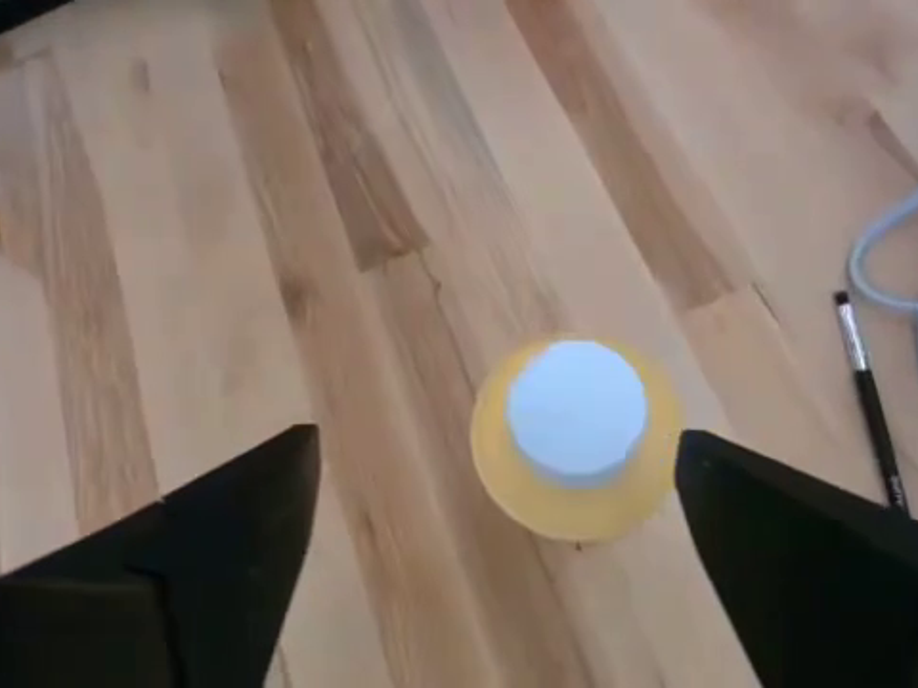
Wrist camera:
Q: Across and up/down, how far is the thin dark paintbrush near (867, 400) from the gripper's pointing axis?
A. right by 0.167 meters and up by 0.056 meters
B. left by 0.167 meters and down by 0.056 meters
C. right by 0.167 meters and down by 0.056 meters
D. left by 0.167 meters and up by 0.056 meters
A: C
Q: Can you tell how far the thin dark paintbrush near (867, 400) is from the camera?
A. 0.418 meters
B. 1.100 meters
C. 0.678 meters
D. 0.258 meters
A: D
